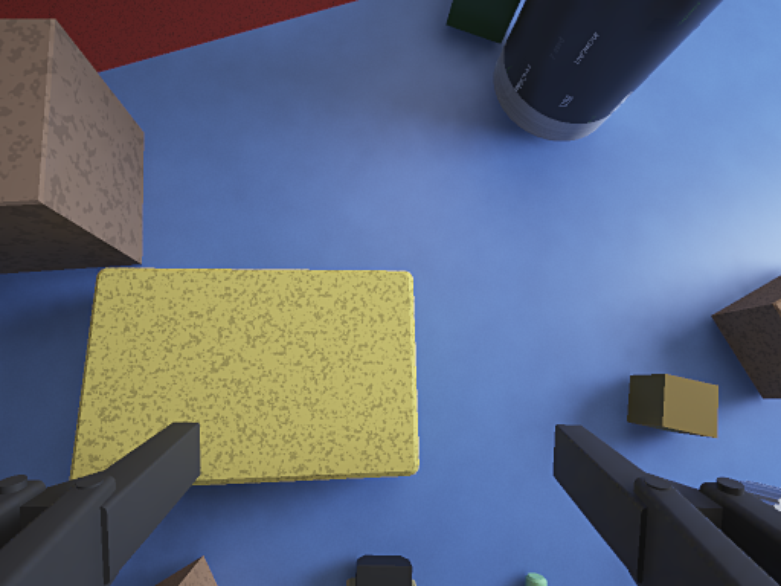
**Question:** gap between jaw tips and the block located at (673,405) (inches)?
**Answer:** 4.9

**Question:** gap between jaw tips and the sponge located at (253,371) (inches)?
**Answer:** 2.1

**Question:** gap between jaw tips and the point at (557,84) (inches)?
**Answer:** 6.5

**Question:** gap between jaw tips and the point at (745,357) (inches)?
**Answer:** 7.2

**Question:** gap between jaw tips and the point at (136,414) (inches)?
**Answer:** 3.2

